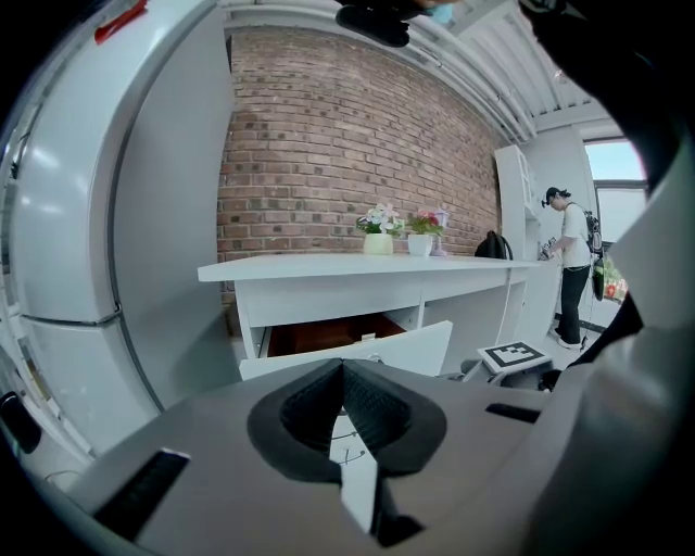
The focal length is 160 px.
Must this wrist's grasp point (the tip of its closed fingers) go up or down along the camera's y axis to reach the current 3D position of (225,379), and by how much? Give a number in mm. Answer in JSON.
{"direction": "down", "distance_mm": 347}

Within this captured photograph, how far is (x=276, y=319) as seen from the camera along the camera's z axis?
22.0cm

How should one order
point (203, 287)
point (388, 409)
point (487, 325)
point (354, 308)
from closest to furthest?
point (388, 409)
point (354, 308)
point (203, 287)
point (487, 325)

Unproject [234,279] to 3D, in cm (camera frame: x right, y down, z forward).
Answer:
(-10.9, 0.0, 14.4)

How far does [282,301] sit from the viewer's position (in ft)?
0.712

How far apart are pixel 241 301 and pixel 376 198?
853mm

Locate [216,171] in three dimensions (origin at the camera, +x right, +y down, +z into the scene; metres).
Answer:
(-0.513, -0.435, 0.486)

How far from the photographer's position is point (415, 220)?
1.659 ft

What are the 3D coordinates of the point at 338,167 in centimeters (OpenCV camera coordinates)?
(-3.7, -56.8, 74.0)

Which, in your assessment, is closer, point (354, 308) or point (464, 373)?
point (464, 373)

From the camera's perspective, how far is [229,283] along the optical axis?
0.662m

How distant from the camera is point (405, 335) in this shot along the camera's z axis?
202 mm

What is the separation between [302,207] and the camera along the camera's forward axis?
2.367ft

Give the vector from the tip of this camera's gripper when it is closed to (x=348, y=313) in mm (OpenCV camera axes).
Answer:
(-4, 0, 146)

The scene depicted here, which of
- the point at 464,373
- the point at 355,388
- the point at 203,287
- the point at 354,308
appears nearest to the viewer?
the point at 355,388

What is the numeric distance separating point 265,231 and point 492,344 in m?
1.126

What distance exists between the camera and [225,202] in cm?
59.7

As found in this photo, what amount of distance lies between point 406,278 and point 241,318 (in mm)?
272

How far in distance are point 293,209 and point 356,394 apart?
0.778m

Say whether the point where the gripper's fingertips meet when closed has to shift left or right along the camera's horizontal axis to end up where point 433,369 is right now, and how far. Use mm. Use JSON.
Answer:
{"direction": "right", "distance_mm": 138}

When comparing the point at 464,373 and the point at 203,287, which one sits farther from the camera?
the point at 203,287

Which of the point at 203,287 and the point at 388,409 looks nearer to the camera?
the point at 388,409

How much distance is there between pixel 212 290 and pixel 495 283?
101.2 cm

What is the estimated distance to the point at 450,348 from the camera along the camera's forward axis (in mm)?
757

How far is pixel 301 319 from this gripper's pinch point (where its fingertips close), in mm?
143

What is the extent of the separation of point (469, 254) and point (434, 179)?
2.313 ft

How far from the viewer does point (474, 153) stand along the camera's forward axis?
3.601 feet
